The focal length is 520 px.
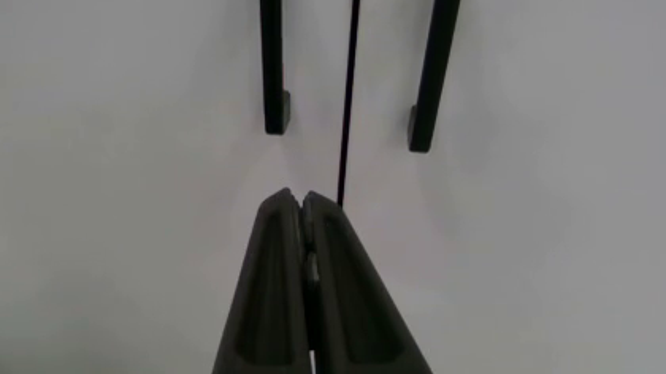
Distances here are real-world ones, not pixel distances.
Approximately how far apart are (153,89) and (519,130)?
0.690ft

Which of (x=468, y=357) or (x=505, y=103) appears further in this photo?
(x=468, y=357)

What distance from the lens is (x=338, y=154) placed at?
1.035 feet

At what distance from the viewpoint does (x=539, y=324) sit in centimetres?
38.5

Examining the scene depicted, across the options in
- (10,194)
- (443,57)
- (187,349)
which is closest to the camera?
(443,57)

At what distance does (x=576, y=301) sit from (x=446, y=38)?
0.221m

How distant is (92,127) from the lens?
31.4 centimetres

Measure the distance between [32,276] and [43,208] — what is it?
0.284 ft

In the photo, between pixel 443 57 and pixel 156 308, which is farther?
pixel 156 308

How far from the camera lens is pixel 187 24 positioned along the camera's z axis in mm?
274

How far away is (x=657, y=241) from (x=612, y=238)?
0.083 feet

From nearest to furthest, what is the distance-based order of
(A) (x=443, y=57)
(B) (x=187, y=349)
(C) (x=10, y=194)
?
1. (A) (x=443, y=57)
2. (C) (x=10, y=194)
3. (B) (x=187, y=349)

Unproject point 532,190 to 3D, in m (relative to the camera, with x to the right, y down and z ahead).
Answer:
(0.116, 0.003, 0.322)

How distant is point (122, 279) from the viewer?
39.4 cm

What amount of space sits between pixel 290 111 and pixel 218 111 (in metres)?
0.044

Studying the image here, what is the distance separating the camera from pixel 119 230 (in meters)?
0.364

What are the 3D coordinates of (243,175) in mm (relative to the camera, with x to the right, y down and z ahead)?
(-59, -7, 328)

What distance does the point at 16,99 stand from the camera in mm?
306

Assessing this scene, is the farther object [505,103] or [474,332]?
[474,332]

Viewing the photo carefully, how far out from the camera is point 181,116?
1.003 ft

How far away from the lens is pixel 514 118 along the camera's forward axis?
0.297 meters

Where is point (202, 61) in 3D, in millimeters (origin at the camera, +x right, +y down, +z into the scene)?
(-75, -71, 285)

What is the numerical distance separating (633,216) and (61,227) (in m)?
0.389
